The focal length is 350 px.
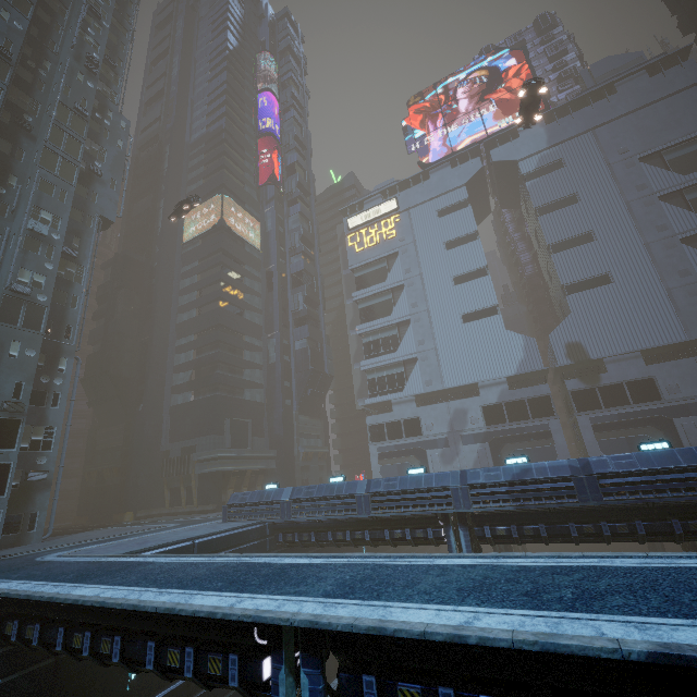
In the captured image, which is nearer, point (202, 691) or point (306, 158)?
point (202, 691)

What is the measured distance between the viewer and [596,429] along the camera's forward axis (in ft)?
125

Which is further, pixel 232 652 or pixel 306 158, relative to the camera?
pixel 306 158

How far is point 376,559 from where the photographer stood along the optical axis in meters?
10.1

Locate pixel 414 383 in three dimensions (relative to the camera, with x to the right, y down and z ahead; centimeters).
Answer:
(926, 498, 4900)

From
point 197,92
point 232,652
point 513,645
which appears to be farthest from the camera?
point 197,92

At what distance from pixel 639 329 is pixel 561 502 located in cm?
3140

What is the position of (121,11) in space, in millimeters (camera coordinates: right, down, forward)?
(-29402, -43644, 45125)

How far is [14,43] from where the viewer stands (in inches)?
1222

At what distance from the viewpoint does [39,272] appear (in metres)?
28.3

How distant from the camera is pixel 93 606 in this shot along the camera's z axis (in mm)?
9703

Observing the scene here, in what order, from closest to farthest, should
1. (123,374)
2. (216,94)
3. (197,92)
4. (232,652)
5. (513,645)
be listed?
(513,645) < (232,652) < (123,374) < (216,94) < (197,92)

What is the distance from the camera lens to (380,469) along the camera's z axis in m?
48.0

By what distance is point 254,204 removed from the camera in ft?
198

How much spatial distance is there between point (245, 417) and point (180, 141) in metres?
50.9

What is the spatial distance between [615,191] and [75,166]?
2362 inches

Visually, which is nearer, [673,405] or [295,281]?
[673,405]

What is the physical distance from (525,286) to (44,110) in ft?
263

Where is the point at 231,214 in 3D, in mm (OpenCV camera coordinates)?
(-18183, -20889, 54125)

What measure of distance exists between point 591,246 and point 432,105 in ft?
123

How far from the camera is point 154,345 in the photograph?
155ft

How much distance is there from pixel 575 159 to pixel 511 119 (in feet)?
40.8

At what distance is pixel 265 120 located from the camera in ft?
228
